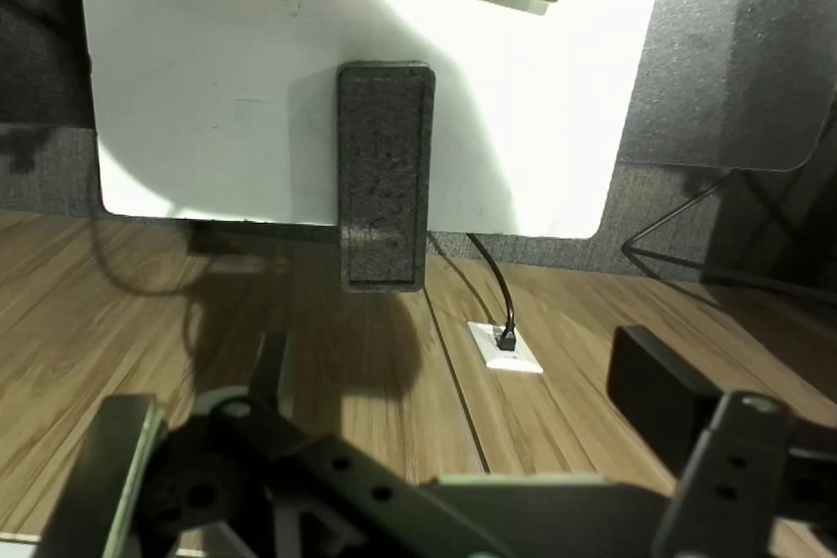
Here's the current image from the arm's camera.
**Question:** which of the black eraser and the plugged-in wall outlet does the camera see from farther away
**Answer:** The plugged-in wall outlet

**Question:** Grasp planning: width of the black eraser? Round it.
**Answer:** About 0.05 metres

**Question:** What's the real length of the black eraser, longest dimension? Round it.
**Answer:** About 0.13 metres

